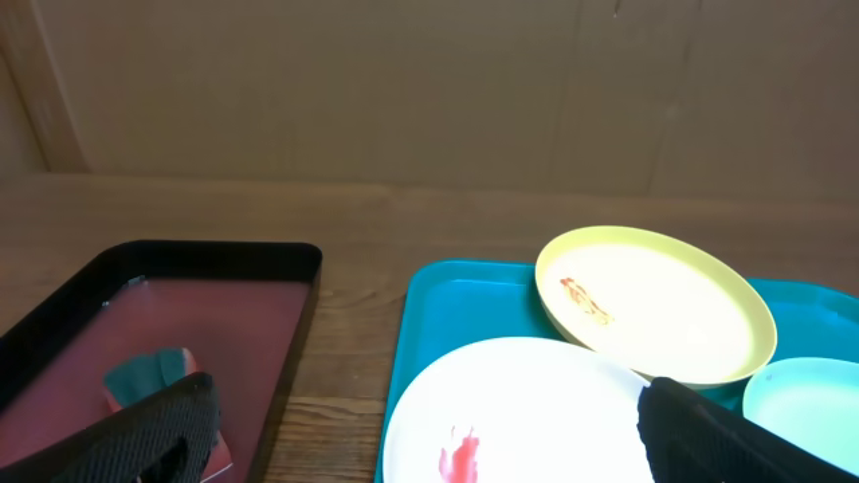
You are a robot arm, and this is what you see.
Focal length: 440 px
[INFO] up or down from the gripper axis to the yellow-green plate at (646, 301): Down
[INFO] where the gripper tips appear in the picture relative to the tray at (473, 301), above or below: Below
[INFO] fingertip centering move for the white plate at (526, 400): Right: 6.4cm, then down: 15.0cm
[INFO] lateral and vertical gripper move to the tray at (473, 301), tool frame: Right: 3.8cm, then down: 14.7cm
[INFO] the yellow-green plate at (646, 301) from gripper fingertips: 35.0cm
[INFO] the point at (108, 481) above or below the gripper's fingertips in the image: Below
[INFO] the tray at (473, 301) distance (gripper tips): 30.0cm
